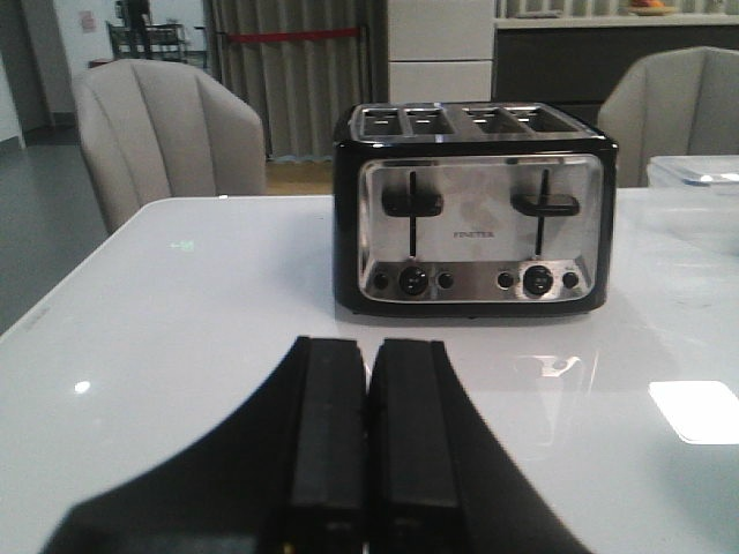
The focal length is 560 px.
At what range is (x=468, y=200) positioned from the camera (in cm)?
50.2

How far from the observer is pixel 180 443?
0.401 meters

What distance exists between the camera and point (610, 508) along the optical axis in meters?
0.345

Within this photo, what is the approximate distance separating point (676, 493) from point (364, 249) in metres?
0.297

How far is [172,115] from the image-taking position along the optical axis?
1.516m

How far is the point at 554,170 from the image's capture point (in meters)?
0.490

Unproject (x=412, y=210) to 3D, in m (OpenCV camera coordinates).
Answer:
(0.036, -0.035, 0.485)

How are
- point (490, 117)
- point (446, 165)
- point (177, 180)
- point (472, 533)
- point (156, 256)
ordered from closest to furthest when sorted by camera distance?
point (472, 533) < point (446, 165) < point (490, 117) < point (156, 256) < point (177, 180)

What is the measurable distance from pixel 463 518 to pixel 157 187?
1.571 meters

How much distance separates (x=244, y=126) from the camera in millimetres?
1580

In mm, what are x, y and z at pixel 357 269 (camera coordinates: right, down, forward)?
(-12, 17, 523)

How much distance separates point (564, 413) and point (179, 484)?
40.5 cm

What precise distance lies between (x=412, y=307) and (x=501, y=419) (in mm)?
144

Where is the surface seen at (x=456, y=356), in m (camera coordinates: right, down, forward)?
(0.076, 0.092, 0.497)

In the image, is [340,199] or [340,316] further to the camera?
[340,316]

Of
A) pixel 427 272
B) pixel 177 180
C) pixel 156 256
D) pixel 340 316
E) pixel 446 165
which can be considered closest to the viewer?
pixel 446 165

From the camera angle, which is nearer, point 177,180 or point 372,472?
point 372,472

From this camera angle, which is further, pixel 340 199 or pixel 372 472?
pixel 340 199

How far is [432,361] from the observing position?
0.352 feet

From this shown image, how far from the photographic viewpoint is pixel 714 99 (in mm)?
1563

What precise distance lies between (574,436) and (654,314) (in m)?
0.221

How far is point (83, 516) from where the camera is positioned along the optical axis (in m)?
0.060

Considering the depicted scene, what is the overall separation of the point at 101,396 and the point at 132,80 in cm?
119.7
